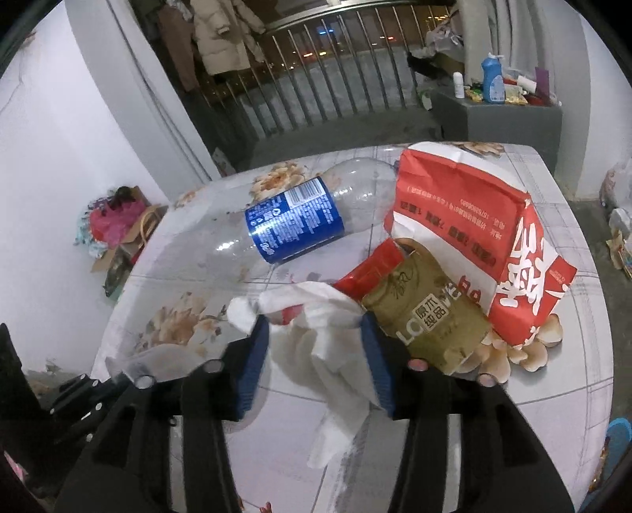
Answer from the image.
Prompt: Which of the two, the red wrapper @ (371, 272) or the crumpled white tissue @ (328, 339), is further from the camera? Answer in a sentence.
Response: Seen from the camera, of the red wrapper @ (371, 272) and the crumpled white tissue @ (328, 339) the further one is the red wrapper.

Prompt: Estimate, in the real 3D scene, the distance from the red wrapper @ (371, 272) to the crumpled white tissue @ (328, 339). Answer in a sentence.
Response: The direct distance between the red wrapper @ (371, 272) and the crumpled white tissue @ (328, 339) works out to 6.6 cm.

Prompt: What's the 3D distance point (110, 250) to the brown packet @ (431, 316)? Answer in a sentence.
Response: The vector from point (110, 250) to the brown packet @ (431, 316) has a length of 144.3 cm.

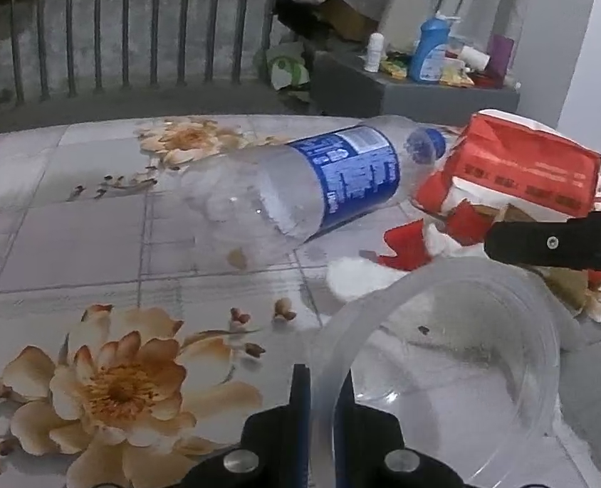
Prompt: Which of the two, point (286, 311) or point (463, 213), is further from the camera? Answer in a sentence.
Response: Seen from the camera, of point (286, 311) and point (463, 213) the further one is point (463, 213).

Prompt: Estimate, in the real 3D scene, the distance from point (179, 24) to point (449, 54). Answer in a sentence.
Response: The direct distance between point (179, 24) and point (449, 54) works out to 145.9 cm.

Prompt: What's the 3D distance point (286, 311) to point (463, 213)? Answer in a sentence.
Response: The vector from point (286, 311) to point (463, 213) has a length of 14.4 cm.

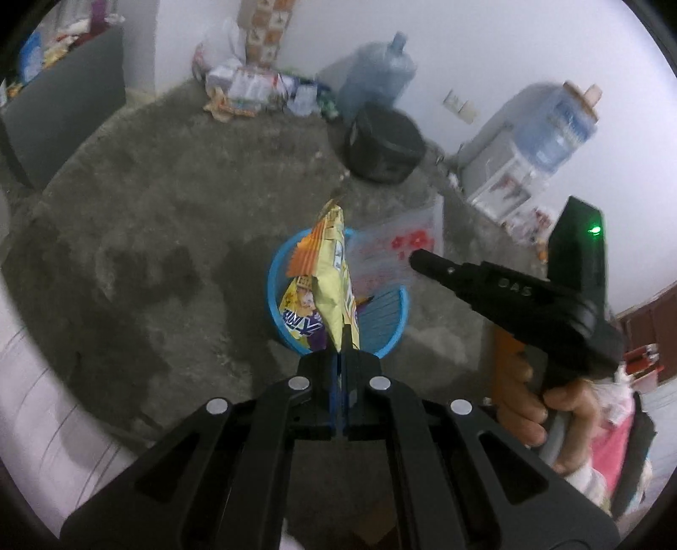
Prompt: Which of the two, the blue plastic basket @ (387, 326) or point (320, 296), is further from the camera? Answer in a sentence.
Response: Seen from the camera, of the blue plastic basket @ (387, 326) and point (320, 296) the further one is the blue plastic basket @ (387, 326).

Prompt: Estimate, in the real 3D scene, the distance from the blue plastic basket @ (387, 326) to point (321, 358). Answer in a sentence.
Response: The direct distance between the blue plastic basket @ (387, 326) and point (321, 358) works out to 39.1 cm.

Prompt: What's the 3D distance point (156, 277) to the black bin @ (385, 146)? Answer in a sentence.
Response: The vector from point (156, 277) to the black bin @ (385, 146) has a length of 71.8 cm.

